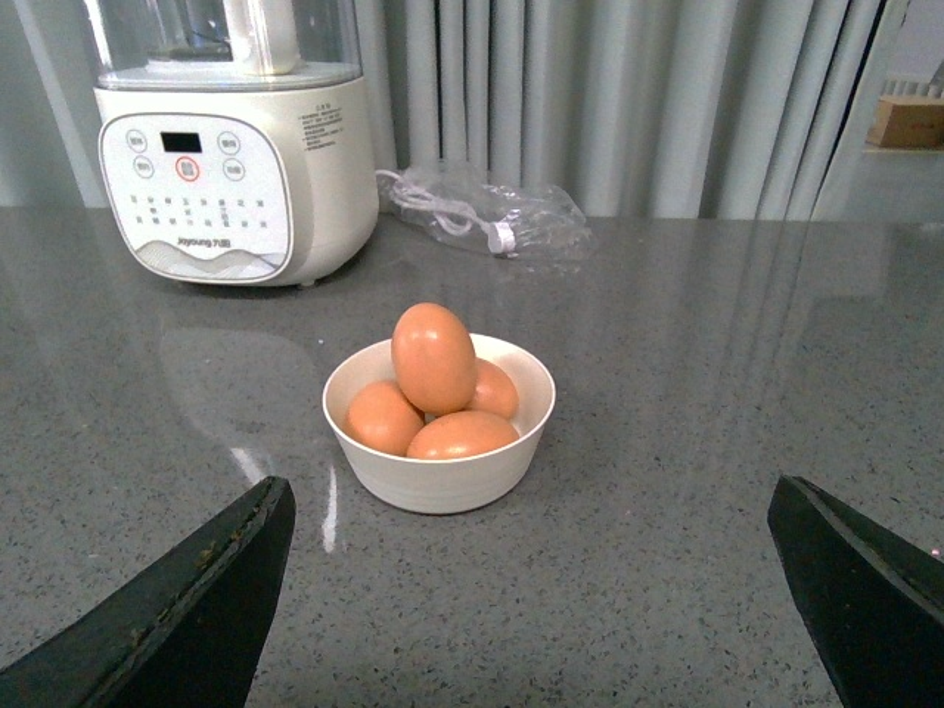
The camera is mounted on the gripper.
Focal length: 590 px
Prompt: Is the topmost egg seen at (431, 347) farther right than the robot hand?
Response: no

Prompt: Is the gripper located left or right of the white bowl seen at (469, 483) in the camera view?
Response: right

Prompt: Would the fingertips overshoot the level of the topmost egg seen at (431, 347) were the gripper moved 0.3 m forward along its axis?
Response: yes

